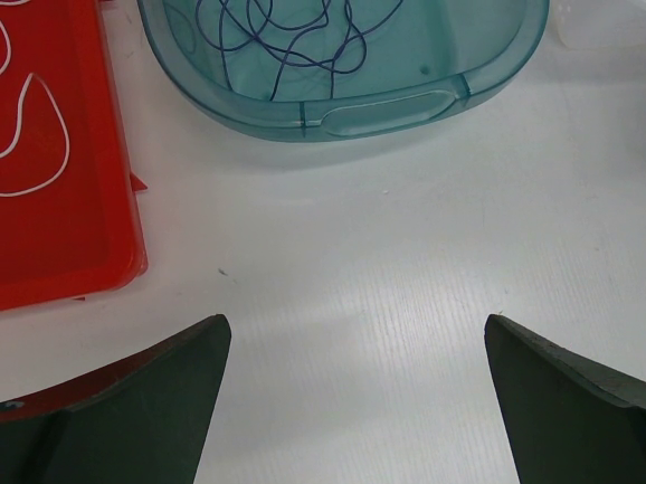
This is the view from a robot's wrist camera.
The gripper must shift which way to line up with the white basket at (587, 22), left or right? My answer: right.
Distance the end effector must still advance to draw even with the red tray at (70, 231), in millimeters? Still 130 mm.
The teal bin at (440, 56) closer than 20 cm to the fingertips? no
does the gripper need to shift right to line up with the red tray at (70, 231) no
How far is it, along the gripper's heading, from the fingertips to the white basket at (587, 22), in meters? The white basket at (587, 22) is 0.27 m ahead.
